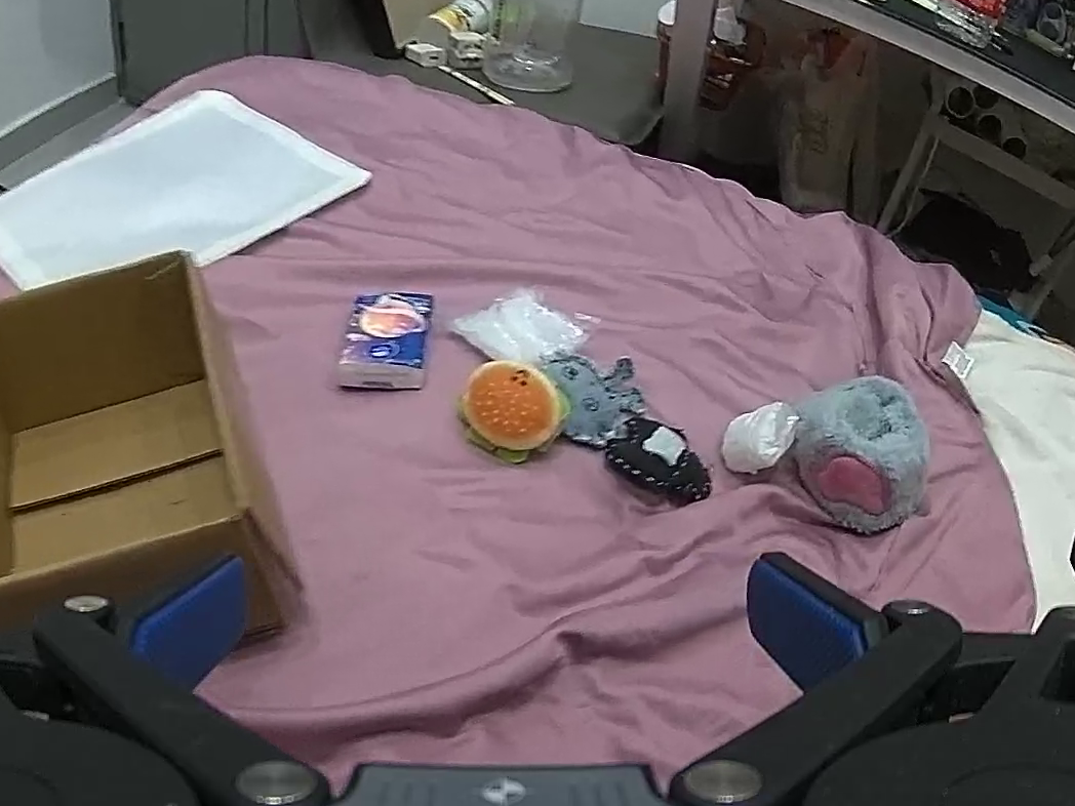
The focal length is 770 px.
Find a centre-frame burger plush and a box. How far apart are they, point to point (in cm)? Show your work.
Centre-frame burger plush: pixel (512, 407), depth ≈ 41.6 cm
Box: pixel (100, 351), depth ≈ 40.1 cm
Difference in the image plane ≈ 24.1 cm
Depth difference = 41.6 − 40.1 = 1.5 cm
Straight-line distance = √(difference in the image plane² + depth difference²) = √(24.1² + 1.5²) = 24.1 cm
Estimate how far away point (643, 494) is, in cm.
42.7
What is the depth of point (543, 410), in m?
0.41
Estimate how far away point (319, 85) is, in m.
0.75
